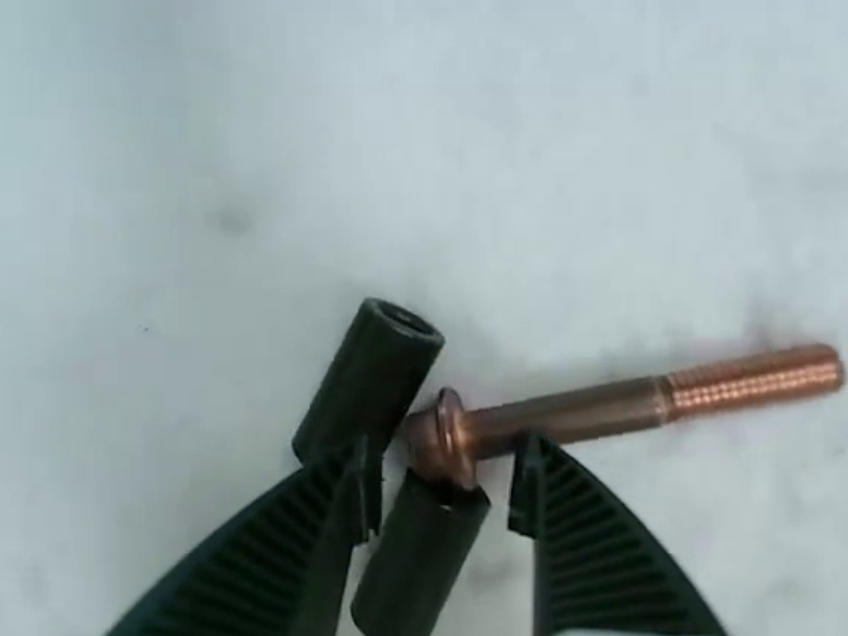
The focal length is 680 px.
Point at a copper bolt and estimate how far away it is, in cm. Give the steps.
Position in the image: (624, 403)
Endpoints: (409, 453), (827, 345)
Apparent size = √((827 − 409)² + (453 − 345)²) = 432 px
Real size ≈ 7.9 cm
Distance = focal length × real size / apparent size = 680 × 7.9 / 432 = 12.4 cm
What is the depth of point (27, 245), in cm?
17.6
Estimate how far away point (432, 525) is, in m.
0.14
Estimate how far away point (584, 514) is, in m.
0.11
